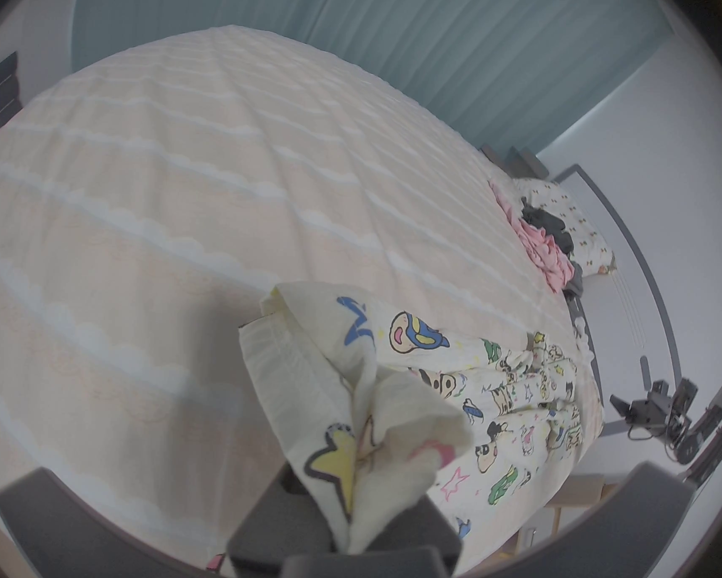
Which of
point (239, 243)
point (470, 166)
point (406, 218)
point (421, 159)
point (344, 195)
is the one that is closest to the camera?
point (239, 243)

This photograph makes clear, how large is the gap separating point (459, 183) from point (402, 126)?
0.201 metres

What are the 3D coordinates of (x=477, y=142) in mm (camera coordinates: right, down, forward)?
(862, -1060, 1313)

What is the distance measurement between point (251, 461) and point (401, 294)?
0.557 feet

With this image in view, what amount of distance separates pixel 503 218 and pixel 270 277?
0.669 metres

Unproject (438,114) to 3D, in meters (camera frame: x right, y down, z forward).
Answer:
(0.494, -1.072, 1.102)

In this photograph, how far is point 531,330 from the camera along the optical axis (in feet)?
1.142

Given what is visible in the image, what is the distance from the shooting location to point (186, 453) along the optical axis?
0.237 feet

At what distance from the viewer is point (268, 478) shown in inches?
3.45

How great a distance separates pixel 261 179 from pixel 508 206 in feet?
2.379

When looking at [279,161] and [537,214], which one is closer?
[279,161]

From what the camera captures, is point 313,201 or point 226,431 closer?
point 226,431

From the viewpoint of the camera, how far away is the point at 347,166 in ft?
0.807

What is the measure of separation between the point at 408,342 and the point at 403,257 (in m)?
0.113

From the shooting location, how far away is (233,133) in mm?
178

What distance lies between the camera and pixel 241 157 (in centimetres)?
16.9

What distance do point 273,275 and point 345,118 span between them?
339 mm

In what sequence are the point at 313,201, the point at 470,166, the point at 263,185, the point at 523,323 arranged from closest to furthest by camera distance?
1. the point at 263,185
2. the point at 313,201
3. the point at 523,323
4. the point at 470,166

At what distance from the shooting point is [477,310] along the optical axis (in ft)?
0.855

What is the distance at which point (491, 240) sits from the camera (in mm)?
405

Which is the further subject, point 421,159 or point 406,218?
point 421,159

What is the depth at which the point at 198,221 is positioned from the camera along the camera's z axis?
126 millimetres

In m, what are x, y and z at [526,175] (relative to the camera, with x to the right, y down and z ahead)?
(1.197, -0.814, 1.252)
